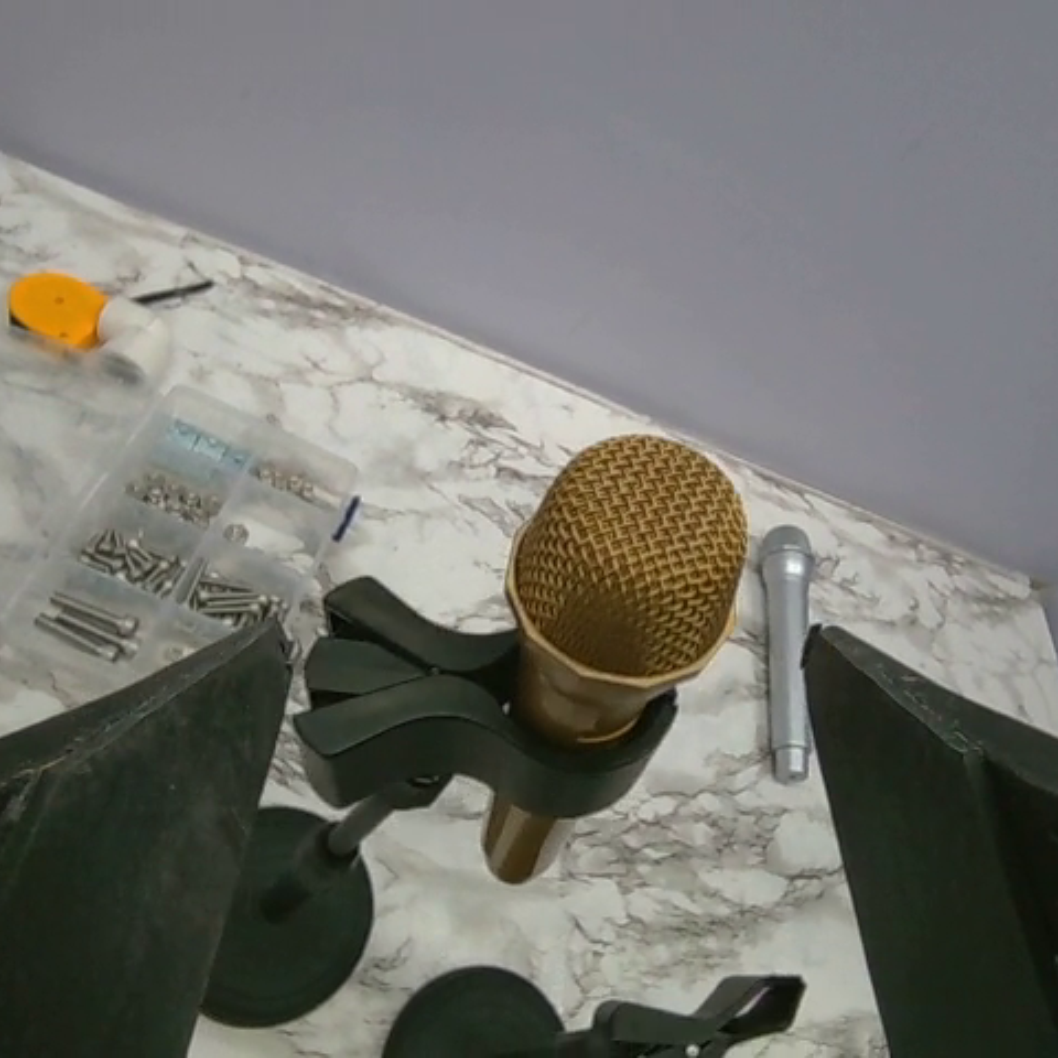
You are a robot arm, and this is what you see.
Query: With one ping from a sonar on the camera, would it pick up the echo off the mic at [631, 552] after the one off the silver microphone?
Result: No
Query: Would tapping the silver microphone from the right move it closer to the middle of the image?
Result: Yes
Query: If the silver microphone is ranked as more distant from the camera than the mic, is that ranking correct or wrong?
Result: Correct
